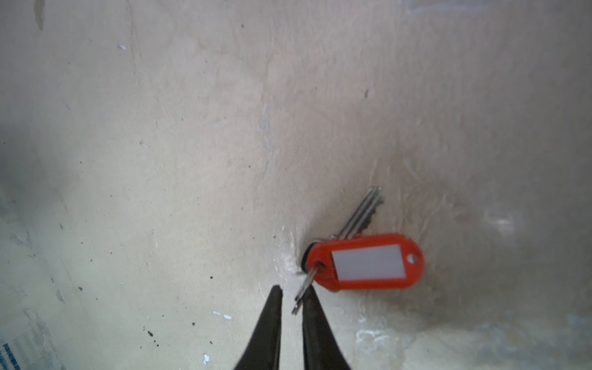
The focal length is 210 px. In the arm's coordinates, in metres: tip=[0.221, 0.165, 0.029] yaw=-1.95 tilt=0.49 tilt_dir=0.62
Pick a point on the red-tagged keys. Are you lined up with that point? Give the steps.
Red-tagged keys: pixel (367, 261)
Spot straight below the gripper: (305, 275)
Gap right in the picture: about 0.031 m
Gap up in the picture: about 0.017 m
Picture right, in the arm's axes = (cos(yaw), sin(yaw)) = (cos(-1.95), sin(-1.95)) = (-0.370, -0.929)
Picture up, in the arm's axes = (-sin(yaw), cos(yaw)) = (0.929, -0.370)
Move = gap right * picture right + gap up * picture up = 0.031 * (-0.370, -0.929) + 0.017 * (0.929, -0.370) = (0.004, -0.035) m
New position = tip + move = (0.221, 0.165) + (0.004, -0.035) = (0.225, 0.130) m
Length of the move = sqrt(0.004^2 + (-0.035)^2) = 0.035 m
Lined up (within 0.02 m)? 0.035 >= 0.02, so no
